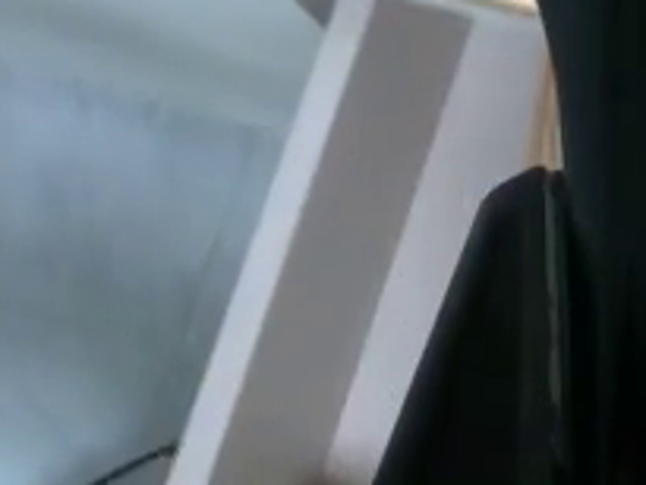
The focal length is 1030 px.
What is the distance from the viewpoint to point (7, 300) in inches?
43.38

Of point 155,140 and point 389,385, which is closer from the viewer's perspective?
point 389,385

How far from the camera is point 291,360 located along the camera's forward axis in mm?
494

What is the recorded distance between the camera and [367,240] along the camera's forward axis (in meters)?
0.540

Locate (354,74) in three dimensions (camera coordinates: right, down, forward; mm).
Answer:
(15, -75, 470)

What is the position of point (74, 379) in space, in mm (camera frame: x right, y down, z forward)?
(-229, 131, 1064)

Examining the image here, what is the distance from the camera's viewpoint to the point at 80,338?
3.493 ft

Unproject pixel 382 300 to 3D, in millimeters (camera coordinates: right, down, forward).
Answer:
(35, 33, 588)

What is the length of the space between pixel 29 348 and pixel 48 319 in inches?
1.36

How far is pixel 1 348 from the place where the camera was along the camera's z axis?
1101 mm

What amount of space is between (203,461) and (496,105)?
0.824ft

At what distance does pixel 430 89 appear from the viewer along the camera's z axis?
1.809 feet

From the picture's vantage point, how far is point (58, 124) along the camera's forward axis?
3.592ft

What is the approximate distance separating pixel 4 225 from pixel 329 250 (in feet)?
2.245

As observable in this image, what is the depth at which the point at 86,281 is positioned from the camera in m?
1.066

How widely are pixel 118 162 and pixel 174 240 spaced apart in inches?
3.94

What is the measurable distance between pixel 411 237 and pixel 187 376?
18.84 inches

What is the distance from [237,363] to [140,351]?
598 millimetres

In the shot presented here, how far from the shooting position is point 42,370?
3.543ft
